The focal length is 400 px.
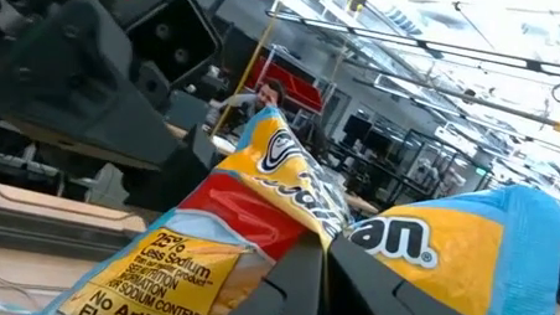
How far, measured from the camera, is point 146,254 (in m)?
0.111

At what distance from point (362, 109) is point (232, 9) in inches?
83.79

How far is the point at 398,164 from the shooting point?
541.0 centimetres

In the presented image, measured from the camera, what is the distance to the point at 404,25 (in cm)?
537.2

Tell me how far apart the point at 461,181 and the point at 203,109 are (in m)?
4.212

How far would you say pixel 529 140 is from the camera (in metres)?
5.066

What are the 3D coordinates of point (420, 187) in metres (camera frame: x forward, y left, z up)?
(5.336, -1.884, -0.410)

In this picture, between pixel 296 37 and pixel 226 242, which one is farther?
pixel 296 37

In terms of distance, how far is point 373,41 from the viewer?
17.999ft

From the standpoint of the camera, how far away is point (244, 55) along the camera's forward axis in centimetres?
428.7

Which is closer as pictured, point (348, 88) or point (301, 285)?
point (301, 285)

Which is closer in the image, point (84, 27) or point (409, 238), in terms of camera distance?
point (409, 238)

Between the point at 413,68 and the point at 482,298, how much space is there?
5.912m

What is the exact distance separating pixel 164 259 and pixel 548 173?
5.933 metres

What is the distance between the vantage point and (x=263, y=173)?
0.406ft

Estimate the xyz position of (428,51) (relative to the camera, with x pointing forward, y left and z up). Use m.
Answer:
(5.409, -1.984, 1.415)

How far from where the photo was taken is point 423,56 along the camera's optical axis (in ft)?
17.964

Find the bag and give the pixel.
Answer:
(260,210)
